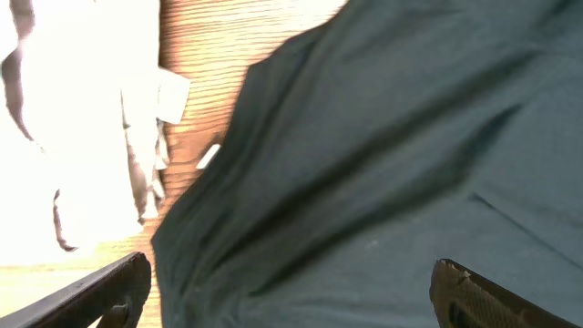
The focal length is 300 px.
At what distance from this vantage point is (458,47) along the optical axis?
0.773 ft

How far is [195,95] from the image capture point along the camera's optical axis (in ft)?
0.834

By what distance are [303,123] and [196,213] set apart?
0.420ft

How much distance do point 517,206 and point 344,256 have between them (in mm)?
156

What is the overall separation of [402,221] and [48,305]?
251mm

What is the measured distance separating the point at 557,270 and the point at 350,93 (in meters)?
0.243

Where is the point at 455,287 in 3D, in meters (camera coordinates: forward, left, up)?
(0.081, -0.045, -0.034)

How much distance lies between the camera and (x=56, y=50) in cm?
17.7

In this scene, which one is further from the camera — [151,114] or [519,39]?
[519,39]

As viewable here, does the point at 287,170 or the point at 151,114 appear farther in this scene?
the point at 287,170

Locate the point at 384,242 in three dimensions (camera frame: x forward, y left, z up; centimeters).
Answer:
(26.6, -8.3, -7.0)

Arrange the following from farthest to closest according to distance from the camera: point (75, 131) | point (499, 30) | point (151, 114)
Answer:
point (499, 30)
point (151, 114)
point (75, 131)

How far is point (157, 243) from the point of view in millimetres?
279

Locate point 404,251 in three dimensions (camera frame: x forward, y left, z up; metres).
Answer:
(0.267, -0.101, -0.078)

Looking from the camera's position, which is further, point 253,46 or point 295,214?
point 295,214

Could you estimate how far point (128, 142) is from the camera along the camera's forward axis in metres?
0.207

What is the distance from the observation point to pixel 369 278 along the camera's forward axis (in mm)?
273

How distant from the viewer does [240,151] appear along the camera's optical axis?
0.853 feet

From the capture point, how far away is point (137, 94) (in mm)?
202

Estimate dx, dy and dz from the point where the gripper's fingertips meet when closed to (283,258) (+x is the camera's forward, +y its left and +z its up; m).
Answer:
(0.179, 0.007, -0.052)

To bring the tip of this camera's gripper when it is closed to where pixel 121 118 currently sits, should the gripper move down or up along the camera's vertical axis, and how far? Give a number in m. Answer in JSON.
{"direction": "up", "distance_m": 0.064}

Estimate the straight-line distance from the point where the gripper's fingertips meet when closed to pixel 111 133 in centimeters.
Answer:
15.8

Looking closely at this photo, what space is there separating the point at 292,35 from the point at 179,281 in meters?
0.248

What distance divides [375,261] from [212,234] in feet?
0.499

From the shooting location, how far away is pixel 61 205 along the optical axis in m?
0.197

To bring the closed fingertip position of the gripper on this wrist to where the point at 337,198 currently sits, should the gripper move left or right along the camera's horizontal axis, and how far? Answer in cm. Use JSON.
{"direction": "right", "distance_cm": 4.1}

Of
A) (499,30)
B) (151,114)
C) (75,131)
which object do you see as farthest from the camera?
(499,30)
